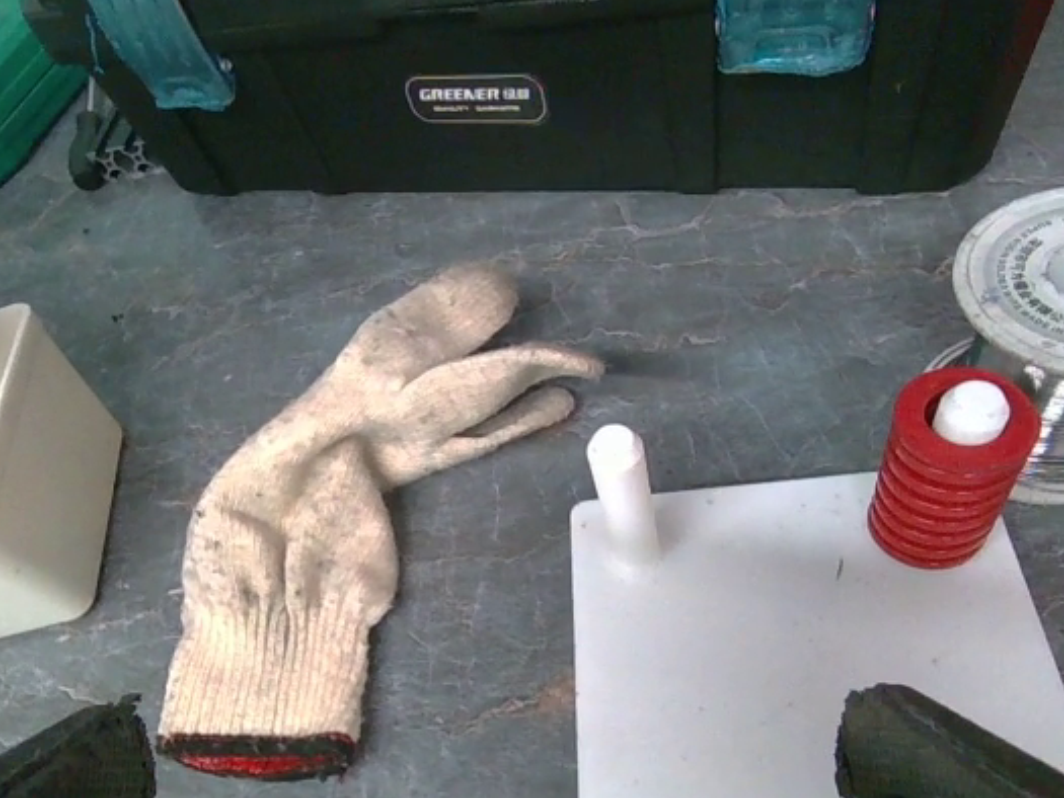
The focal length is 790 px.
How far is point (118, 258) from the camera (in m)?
0.425
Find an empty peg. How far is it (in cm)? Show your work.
Location: (621, 487)
Edge pixels: (598, 502), (649, 489)
Size in the image = √((649 − 598)² + (502 − 489)²) = 53 px
Physical size ≈ 1.3 cm
Distance from the camera = focal length × physical size ÷ size in the image = 790 × 1.3 ÷ 53 = 19.4 cm
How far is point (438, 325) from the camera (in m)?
0.271
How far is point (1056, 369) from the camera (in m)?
0.184
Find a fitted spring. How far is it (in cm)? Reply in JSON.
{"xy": [949, 474], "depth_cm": 17.6}
